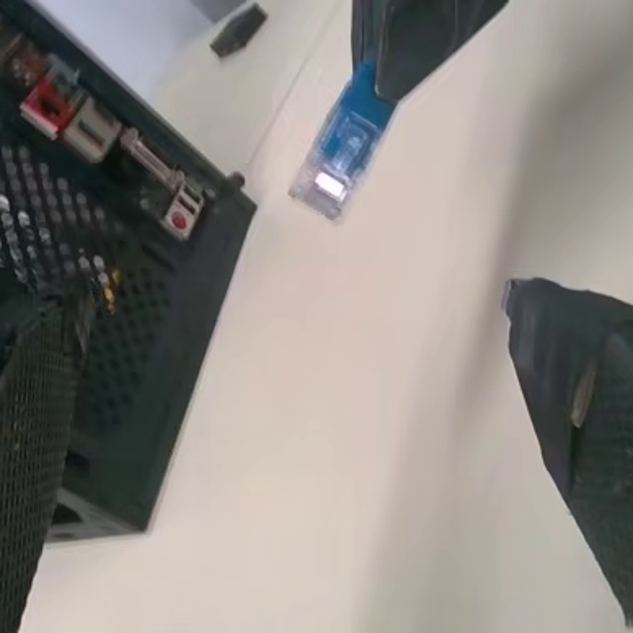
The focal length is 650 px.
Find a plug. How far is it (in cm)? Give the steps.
Position in the image: (336, 159)
Endpoints: (312, 205), (372, 91)
Apparent size = √((372 - 312)² + (205 - 91)²) = 129 px
True size ≈ 2.6 cm
Distance = focal length · true size / apparent size = 650 · 2.6 / 129 = 13.1 cm
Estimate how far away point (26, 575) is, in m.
0.075
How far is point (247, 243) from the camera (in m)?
0.346
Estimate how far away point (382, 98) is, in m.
0.129
